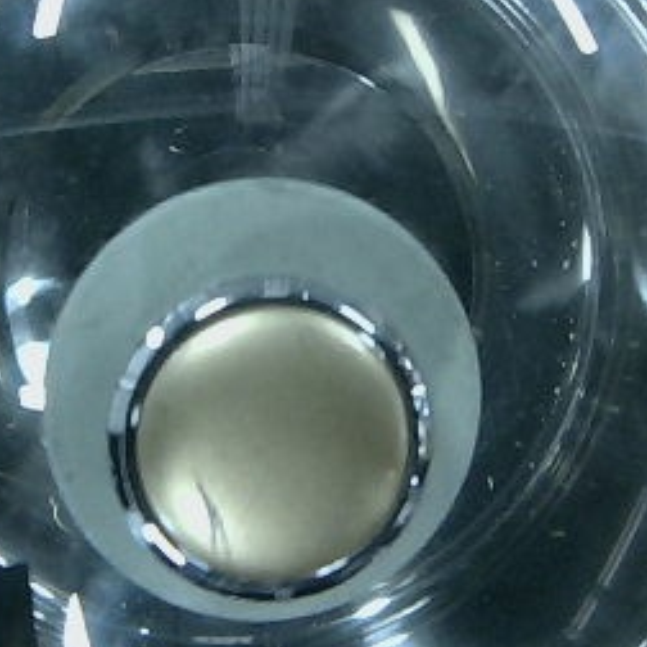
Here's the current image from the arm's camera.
Is the width of the knob above 2cm? Answer yes or no.
Answer:
Yes
